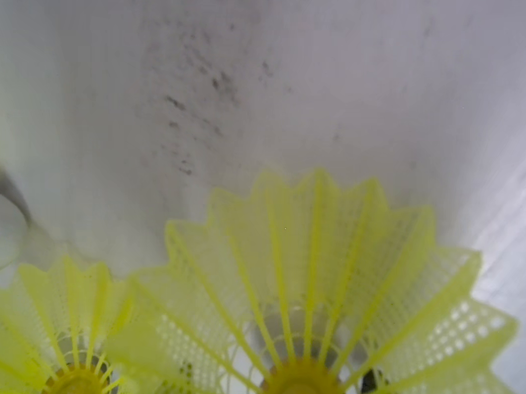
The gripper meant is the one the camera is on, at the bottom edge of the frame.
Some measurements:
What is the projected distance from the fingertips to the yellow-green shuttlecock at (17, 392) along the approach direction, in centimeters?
1.2 centimeters
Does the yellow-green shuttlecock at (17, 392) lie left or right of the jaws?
Left
